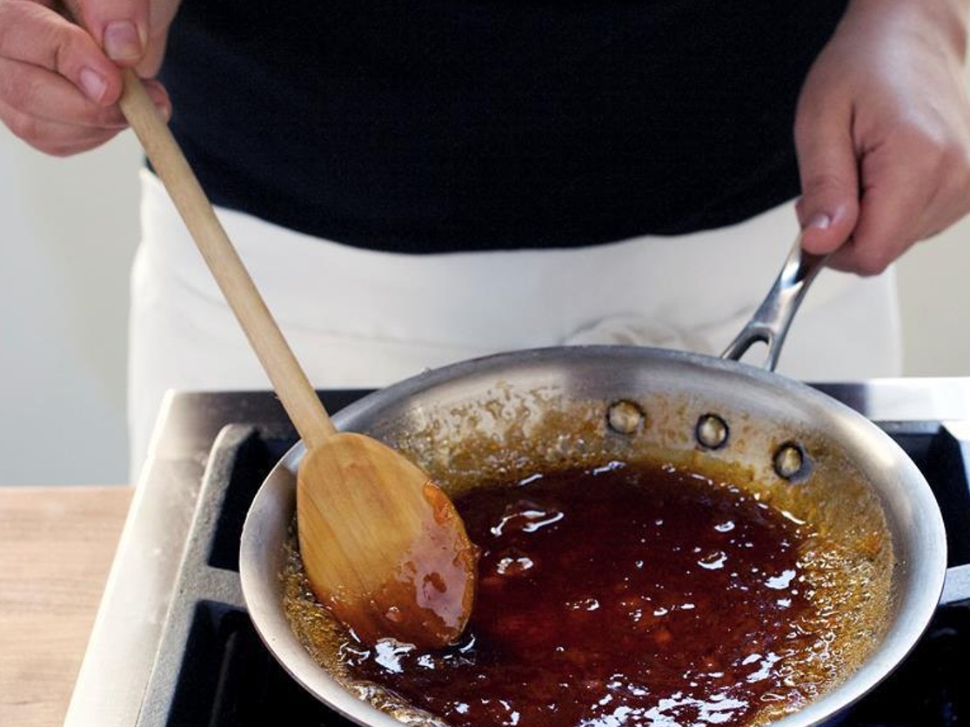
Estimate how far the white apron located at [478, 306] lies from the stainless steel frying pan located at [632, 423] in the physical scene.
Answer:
I'd say 16.2 cm.
